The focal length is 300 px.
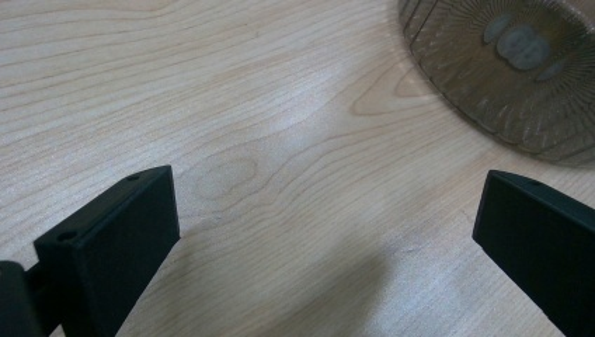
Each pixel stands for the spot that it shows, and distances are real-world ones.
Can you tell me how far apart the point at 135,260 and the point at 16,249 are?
0.057m

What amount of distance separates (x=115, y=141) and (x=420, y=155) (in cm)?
12.6

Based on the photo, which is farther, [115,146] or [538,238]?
[115,146]

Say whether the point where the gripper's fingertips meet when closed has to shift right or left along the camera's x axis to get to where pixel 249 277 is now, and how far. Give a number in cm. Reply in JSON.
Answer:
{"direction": "left", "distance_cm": 2.6}

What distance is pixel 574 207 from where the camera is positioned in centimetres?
6.7

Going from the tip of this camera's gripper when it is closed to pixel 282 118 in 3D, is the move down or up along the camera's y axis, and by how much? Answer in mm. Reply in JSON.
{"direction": "up", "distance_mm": 28}

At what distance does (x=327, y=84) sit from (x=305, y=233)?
73mm

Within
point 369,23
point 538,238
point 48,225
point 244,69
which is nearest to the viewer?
point 538,238

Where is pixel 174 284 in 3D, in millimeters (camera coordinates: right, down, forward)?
(-39, 37, 97)

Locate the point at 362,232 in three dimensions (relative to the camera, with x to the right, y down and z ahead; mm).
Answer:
(26, 25, 116)

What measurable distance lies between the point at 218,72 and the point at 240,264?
84 mm

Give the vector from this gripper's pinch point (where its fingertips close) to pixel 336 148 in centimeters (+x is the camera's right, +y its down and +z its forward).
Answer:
(0.6, -1.5, 1.8)

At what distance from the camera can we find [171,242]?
82 millimetres

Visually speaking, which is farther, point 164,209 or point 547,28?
point 547,28

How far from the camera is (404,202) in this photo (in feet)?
0.411

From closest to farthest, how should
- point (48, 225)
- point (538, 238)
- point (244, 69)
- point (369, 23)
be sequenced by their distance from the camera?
point (538, 238) → point (48, 225) → point (244, 69) → point (369, 23)

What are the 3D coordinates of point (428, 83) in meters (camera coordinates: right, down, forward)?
(0.069, -0.044, 0.158)

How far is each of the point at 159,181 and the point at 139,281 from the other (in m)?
0.023

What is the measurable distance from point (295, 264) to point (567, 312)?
0.072m

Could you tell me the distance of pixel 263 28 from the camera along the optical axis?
0.153 meters

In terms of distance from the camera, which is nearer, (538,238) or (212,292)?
(538,238)

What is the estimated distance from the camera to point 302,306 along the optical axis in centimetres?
10.1

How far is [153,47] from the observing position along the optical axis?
135 mm

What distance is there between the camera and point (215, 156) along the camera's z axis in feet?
0.387

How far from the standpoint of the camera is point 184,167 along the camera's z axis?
0.373ft

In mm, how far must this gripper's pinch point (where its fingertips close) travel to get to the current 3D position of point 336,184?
12

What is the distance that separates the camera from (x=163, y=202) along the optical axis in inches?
3.05
